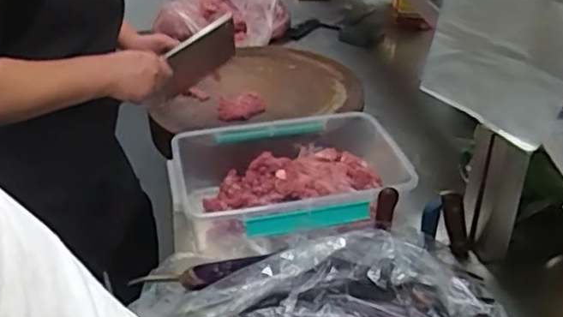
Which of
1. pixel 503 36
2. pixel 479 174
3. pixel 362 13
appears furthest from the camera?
pixel 362 13

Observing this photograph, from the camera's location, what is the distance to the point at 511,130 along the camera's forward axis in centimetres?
80.4

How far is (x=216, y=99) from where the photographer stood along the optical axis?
1346 millimetres

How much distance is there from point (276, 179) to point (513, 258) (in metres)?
0.443

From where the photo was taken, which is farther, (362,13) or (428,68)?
(362,13)

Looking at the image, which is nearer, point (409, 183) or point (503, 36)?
point (503, 36)

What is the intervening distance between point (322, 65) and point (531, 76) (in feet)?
2.323

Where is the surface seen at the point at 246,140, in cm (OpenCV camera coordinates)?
(-6.4, -3.4, 114.8)

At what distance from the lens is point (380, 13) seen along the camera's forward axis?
80.57 inches

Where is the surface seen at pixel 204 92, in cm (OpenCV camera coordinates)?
(-16.8, -14.2, 136.2)

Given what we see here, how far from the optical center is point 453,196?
0.972 meters

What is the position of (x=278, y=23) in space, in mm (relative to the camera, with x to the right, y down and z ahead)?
(-11, -386, 1814)

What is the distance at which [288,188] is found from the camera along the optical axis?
3.325ft

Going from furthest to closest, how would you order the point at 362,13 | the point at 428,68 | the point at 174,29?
the point at 362,13
the point at 174,29
the point at 428,68

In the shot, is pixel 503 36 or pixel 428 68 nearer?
pixel 503 36

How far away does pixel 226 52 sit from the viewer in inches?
50.14

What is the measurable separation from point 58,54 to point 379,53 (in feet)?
3.295

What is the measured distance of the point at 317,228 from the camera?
3.084 feet

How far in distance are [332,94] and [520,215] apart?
1.660ft

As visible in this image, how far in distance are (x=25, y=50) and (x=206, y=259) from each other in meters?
0.408

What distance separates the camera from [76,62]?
3.231 ft

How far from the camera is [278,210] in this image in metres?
0.948

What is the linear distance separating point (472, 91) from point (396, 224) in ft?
0.853
